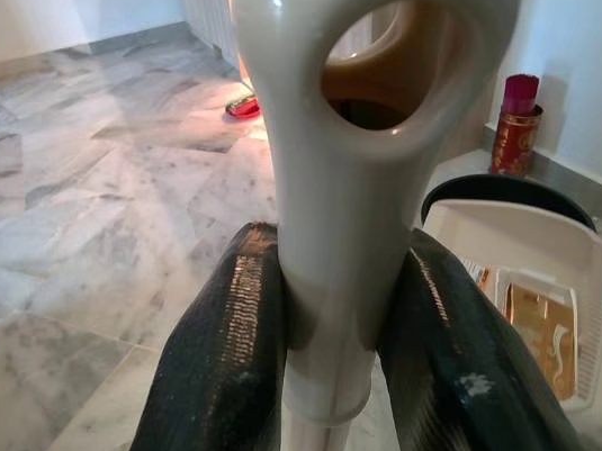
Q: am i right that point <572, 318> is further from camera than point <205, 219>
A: no
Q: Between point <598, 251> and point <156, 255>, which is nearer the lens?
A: point <598, 251>
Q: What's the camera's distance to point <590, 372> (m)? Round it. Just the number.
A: 0.47
